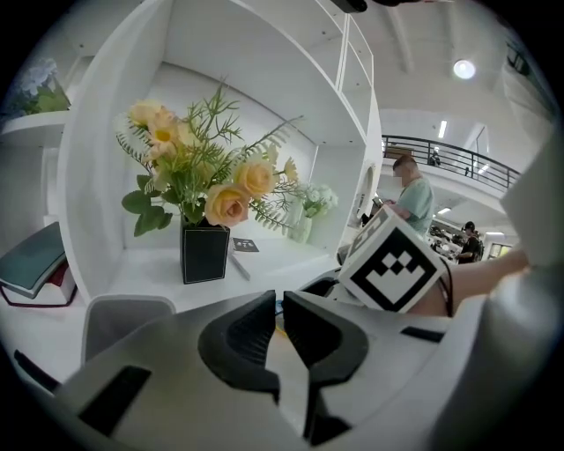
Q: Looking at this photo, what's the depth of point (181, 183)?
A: About 11.7 centimetres
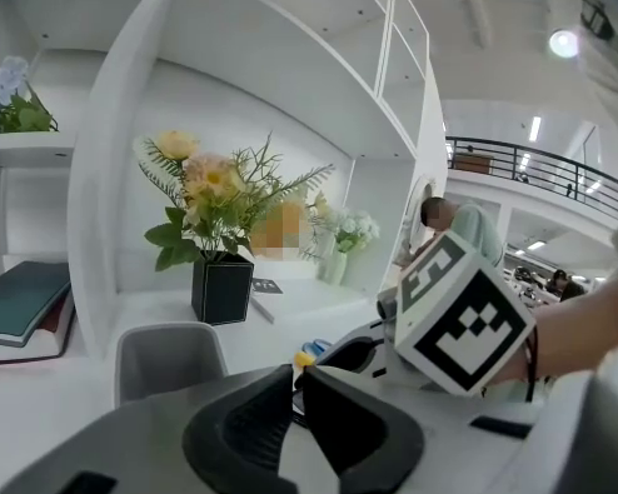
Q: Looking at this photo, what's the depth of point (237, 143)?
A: About 42.6 centimetres
